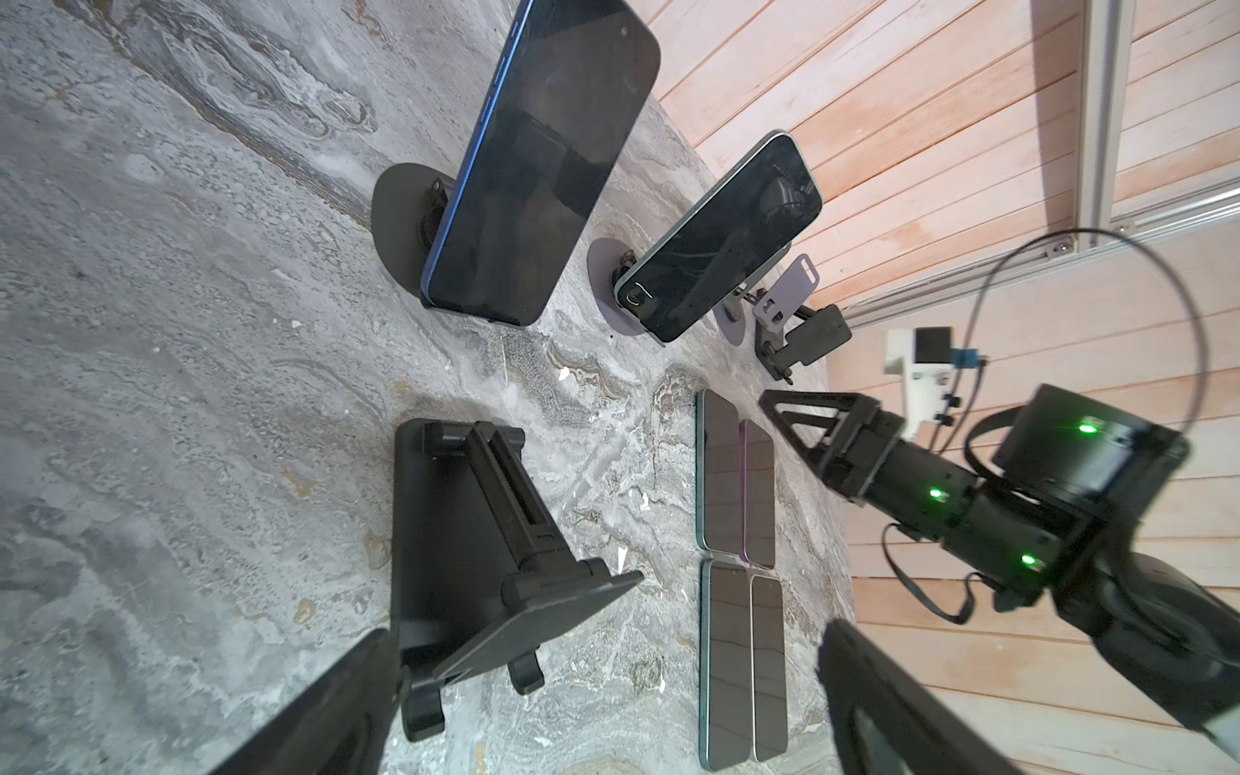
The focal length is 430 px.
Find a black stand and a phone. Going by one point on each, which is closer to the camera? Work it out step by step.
Black stand: pixel (458, 537), depth ≈ 21.9 cm
Phone: pixel (578, 60), depth ≈ 17.8 cm
Comparison: 17.8 < 21.9
Closer: phone
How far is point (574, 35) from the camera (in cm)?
17.2
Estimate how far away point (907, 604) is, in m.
0.650
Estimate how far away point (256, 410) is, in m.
0.174
